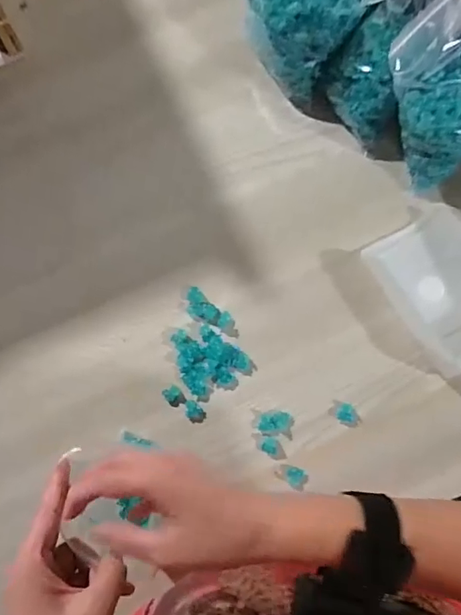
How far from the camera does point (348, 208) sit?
2.013 ft

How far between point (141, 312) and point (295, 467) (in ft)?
0.824

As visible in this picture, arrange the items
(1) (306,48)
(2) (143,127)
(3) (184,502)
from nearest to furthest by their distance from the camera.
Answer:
(3) (184,502)
(1) (306,48)
(2) (143,127)

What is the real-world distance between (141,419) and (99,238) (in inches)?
9.30

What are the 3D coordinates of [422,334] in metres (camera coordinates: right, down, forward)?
(0.205, 0.034, 0.556)

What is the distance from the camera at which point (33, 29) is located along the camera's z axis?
0.704m

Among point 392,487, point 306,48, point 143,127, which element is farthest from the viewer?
point 143,127

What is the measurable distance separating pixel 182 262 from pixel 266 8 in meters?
0.282

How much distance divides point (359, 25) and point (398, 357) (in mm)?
351

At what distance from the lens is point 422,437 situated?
0.544 meters

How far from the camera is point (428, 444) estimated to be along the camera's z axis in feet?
1.780

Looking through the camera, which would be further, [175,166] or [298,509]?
[175,166]

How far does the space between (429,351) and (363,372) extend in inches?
2.83

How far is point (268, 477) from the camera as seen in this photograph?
1.733 feet

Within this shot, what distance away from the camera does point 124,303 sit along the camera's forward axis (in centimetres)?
60.9

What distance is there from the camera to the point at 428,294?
57.1 centimetres

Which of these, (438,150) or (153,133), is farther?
(153,133)

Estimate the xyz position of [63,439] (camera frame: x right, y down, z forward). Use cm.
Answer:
(-19.2, 15.4, 55.7)

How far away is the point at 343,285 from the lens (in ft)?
1.939

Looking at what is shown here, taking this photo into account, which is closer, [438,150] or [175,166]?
[438,150]

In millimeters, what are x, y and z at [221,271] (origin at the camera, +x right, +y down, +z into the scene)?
(-11, -38, 615)

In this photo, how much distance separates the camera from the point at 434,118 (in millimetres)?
557

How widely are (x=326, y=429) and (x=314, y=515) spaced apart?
0.849ft
